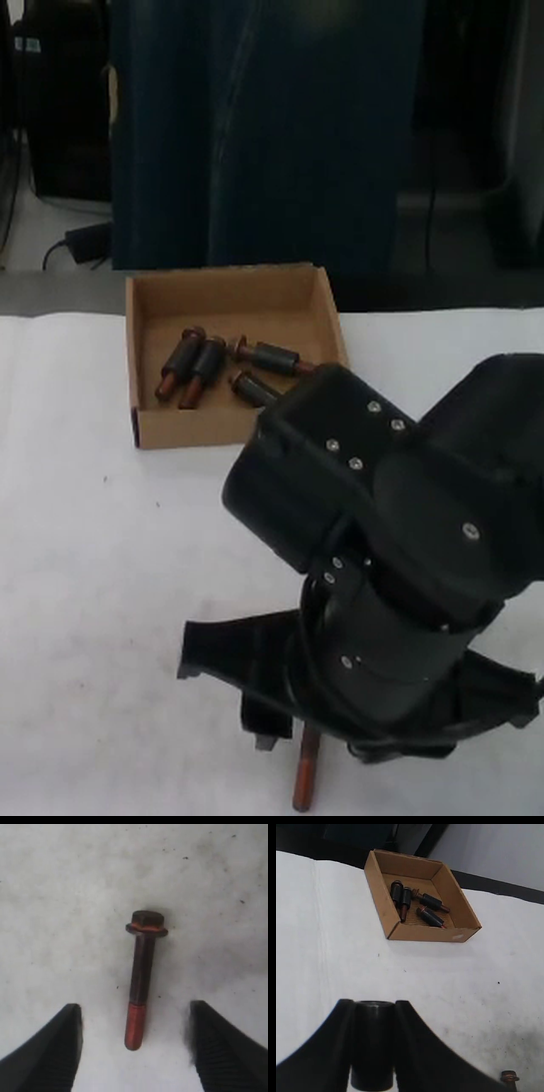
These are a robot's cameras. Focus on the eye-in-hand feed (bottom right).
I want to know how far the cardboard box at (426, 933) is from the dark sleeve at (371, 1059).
312mm
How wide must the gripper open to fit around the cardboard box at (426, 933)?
164mm
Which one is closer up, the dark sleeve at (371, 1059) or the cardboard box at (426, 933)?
the dark sleeve
